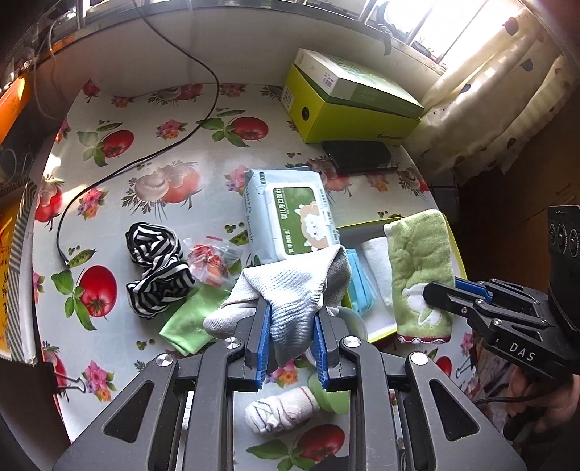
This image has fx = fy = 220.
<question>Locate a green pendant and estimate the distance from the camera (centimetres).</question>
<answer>green pendant not found</answer>
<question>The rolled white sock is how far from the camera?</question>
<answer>18.1 centimetres</answer>
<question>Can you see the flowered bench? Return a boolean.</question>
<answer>true</answer>
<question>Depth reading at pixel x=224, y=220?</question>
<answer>28.4 centimetres</answer>
